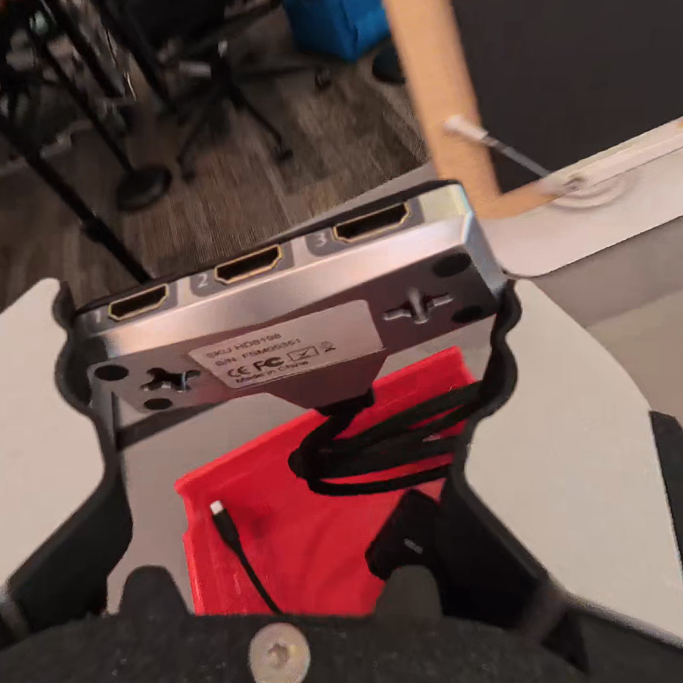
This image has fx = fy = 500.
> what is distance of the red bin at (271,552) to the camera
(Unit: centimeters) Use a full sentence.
Seen from the camera, the red bin at (271,552) lies at a depth of 39.9 cm.
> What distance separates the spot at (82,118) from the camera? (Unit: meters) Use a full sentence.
The estimated depth of the spot at (82,118) from the camera is 2.256 m.
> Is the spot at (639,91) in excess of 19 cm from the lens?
yes
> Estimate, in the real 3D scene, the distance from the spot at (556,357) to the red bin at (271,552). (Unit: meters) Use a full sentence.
The actual distance between the spot at (556,357) and the red bin at (271,552) is close to 0.353 m.
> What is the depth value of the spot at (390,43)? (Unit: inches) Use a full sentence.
The spot at (390,43) appears at a camera distance of 75.8 in.
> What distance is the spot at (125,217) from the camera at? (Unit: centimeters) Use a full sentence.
The spot at (125,217) lies at roughly 181.9 cm from the camera.
